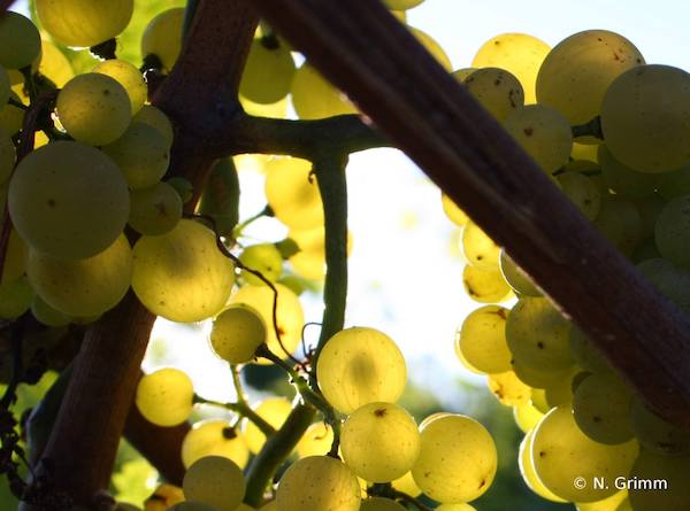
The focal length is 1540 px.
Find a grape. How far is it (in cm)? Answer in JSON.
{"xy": [68, 200], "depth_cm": 19.5}
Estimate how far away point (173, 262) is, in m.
0.226
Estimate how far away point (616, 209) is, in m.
0.228
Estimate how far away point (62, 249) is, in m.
0.200
